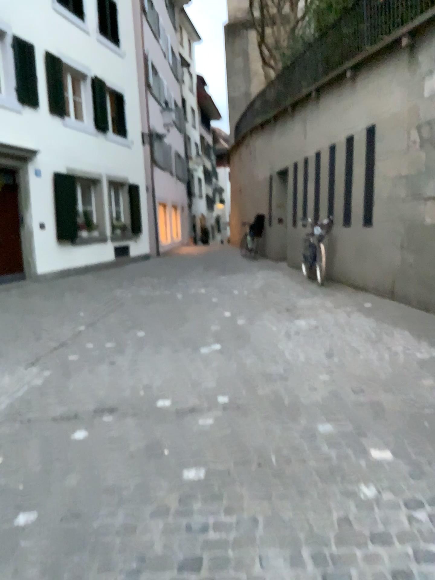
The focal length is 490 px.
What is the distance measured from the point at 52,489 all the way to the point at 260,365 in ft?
7.16

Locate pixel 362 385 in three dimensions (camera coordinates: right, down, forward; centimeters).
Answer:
(106, 74, 355)

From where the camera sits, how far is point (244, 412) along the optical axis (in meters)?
3.25

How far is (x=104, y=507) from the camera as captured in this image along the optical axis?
2264mm

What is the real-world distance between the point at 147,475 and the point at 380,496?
3.76 ft

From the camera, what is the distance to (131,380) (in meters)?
4.11

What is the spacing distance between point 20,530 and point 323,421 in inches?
69.3

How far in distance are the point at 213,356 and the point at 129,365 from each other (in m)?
0.79

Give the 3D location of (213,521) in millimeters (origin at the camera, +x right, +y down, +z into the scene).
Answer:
(-15, 1022, 2100)

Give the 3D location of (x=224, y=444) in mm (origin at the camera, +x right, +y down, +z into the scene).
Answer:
(45, 927, 2822)

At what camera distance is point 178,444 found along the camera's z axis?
2.87 m

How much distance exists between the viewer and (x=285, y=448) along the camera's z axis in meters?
2.70

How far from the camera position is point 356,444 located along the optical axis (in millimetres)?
2670

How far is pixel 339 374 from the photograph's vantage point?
151 inches

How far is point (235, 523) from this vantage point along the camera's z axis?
6.78 feet

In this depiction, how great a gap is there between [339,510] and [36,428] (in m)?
2.12

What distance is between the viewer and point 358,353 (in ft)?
14.1
